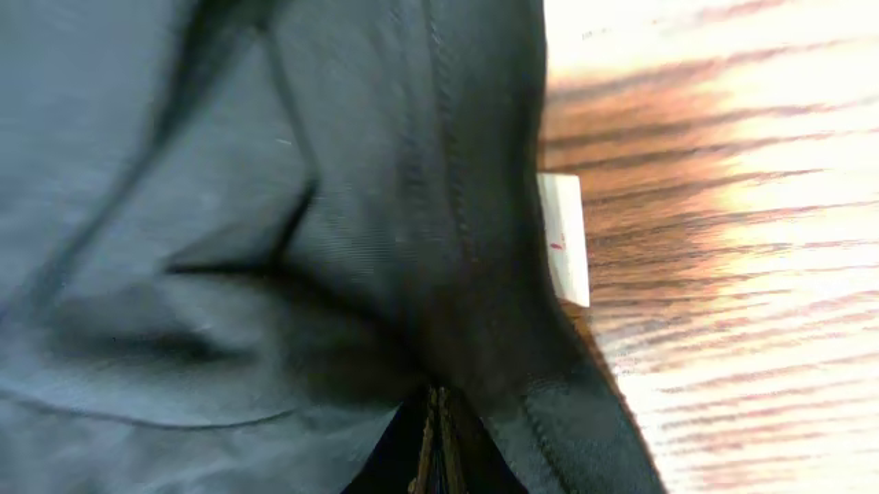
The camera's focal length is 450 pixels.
The small white label at pixel column 562, row 257: how long? No need to be exact. Tell me briefly.
I'd say 3 cm.
